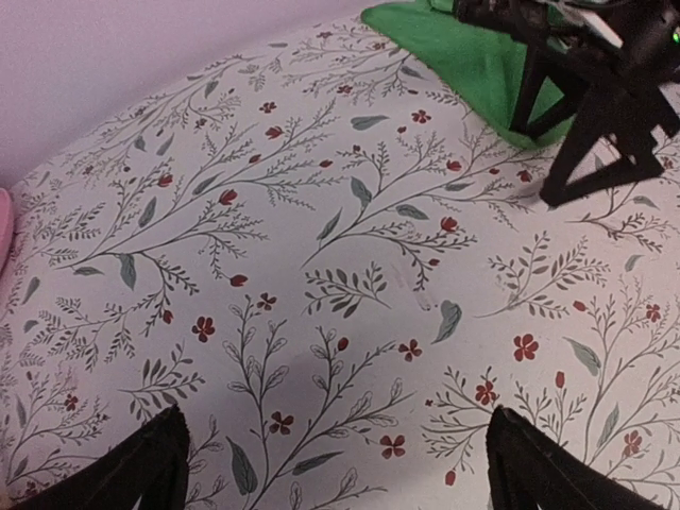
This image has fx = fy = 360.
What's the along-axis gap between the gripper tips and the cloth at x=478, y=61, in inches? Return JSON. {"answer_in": 11.5}
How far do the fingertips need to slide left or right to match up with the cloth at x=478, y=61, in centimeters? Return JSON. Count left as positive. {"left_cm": -13.7}
